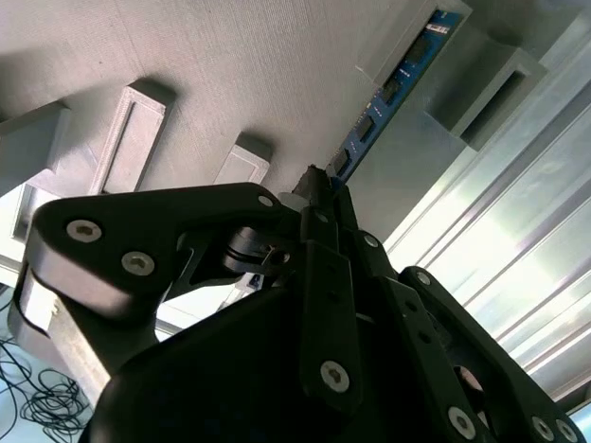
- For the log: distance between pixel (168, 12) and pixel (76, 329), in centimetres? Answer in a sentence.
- Going straight from pixel (168, 12) to pixel (76, 329) covers 12.2 cm.
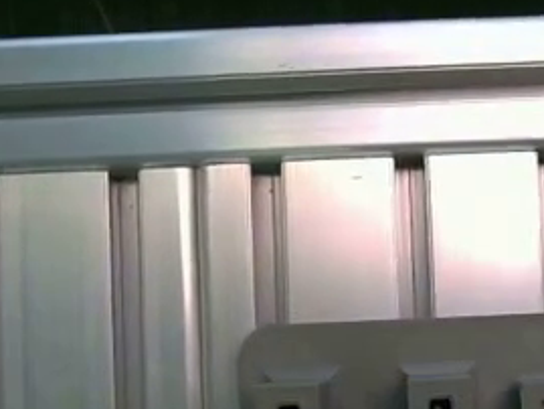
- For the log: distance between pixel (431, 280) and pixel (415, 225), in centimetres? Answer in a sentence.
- Going straight from pixel (431, 280) to pixel (415, 225) covers 1.6 cm.
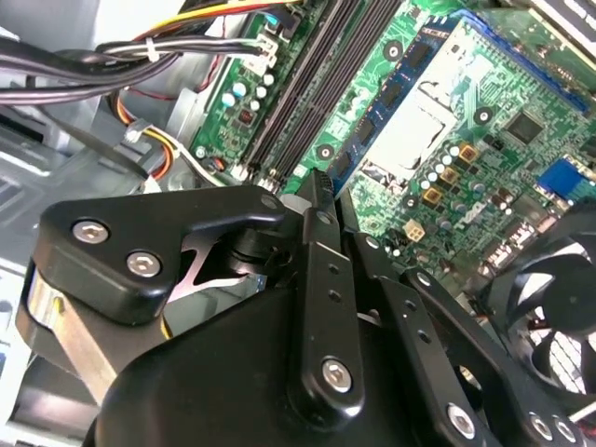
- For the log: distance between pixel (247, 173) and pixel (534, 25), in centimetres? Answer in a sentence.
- Going straight from pixel (247, 173) to pixel (534, 25) covers 17.0 cm.
